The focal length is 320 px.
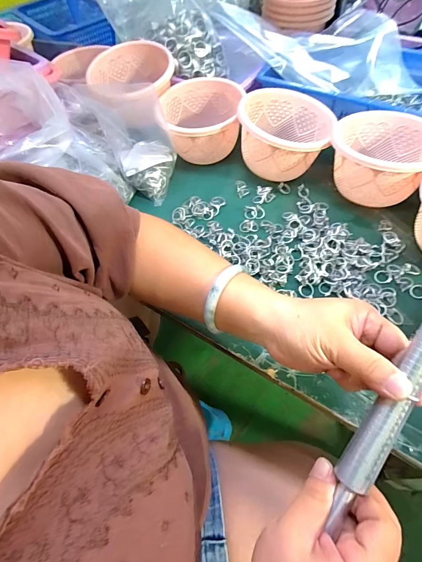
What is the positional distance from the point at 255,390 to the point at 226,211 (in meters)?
0.727

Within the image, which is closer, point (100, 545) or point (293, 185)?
point (100, 545)

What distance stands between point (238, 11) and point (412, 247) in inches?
23.35

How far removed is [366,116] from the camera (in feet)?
1.579

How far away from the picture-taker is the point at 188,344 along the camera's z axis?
3.701 feet

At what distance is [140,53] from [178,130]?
0.701 ft

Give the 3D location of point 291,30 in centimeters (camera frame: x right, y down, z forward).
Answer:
(17.6, -54.3, 68.5)

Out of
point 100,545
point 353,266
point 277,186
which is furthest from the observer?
point 277,186

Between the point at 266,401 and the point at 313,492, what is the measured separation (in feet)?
2.765

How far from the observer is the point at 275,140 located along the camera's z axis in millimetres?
441

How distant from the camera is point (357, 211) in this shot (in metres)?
0.481

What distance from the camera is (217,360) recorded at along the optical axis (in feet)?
3.605

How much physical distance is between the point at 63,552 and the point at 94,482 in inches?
1.36

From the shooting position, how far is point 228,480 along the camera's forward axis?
1.350 ft

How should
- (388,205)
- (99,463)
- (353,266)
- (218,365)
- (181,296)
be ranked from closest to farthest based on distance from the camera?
(99,463), (181,296), (353,266), (388,205), (218,365)

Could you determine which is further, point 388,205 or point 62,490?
point 388,205

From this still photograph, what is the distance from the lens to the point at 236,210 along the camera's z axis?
1.645 feet

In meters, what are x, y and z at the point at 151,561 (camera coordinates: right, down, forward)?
(-0.035, 0.165, 0.186)

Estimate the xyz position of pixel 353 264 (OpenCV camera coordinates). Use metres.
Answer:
(0.189, -0.022, 0.420)

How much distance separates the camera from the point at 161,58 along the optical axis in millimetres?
559

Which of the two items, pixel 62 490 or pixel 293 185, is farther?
pixel 293 185

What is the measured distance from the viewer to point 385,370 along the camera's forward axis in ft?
0.678

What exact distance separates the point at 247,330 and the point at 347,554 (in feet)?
0.506
